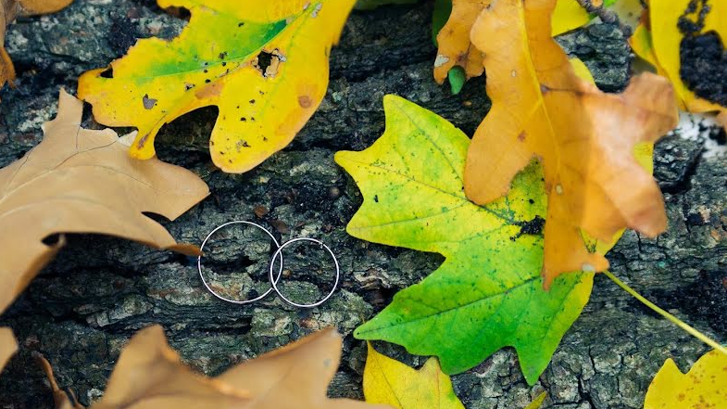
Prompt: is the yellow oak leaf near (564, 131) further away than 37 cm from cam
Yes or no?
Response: no

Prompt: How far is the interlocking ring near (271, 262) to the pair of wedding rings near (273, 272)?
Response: roughly 0.2 cm

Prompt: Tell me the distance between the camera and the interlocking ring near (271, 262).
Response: roughly 23.2 cm

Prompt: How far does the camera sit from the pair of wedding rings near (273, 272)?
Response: roughly 23.2 cm

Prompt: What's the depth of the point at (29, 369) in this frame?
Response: roughly 23.1 cm

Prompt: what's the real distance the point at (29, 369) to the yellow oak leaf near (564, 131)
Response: roughly 13.9 cm

